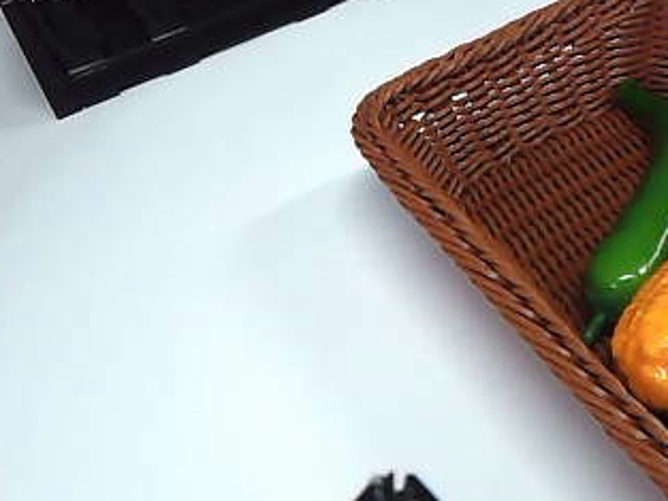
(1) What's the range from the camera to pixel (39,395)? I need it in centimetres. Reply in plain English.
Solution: Looking through the camera, pixel (39,395) is about 45.0 centimetres away.
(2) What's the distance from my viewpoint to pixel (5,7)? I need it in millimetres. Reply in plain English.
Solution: The z-distance from the camera to pixel (5,7) is 574 millimetres.
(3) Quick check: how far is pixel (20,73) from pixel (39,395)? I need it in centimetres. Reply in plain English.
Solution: The straight-line distance between pixel (20,73) and pixel (39,395) is 28.4 centimetres.
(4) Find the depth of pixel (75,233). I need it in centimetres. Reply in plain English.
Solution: The depth of pixel (75,233) is 52.8 centimetres.
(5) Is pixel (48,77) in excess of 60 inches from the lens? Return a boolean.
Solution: false
